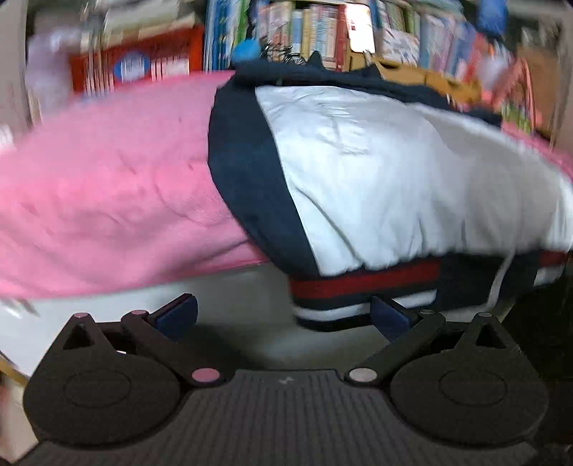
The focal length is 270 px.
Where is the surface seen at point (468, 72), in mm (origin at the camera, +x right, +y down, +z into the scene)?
(605, -529, 618)

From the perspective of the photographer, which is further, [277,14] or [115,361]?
[277,14]

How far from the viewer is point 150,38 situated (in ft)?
1.324

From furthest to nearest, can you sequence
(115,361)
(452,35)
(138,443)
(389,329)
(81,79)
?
(452,35), (81,79), (389,329), (115,361), (138,443)

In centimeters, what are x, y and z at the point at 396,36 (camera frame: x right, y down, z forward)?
(32.1, -56.8, 57.5)

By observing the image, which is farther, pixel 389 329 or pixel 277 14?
pixel 277 14

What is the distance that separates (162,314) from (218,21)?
24.90 inches

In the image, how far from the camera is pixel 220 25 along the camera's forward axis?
0.466 m

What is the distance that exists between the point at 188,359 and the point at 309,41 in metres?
0.719

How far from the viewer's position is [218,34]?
477mm

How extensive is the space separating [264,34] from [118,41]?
343 mm

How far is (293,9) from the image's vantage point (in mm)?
495

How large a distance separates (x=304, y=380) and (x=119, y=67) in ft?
2.260

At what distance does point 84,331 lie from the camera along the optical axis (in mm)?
73

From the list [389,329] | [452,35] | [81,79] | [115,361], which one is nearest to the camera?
[115,361]

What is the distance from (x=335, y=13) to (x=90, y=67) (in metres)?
0.609

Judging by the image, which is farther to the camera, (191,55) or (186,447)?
(191,55)

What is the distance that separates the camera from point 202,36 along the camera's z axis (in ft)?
1.514

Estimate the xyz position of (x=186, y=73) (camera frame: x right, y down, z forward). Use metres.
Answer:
(-0.220, -0.356, 0.499)

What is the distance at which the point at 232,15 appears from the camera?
0.462 m

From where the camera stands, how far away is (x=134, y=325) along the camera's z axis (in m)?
0.080

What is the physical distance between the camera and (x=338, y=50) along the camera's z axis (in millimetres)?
557
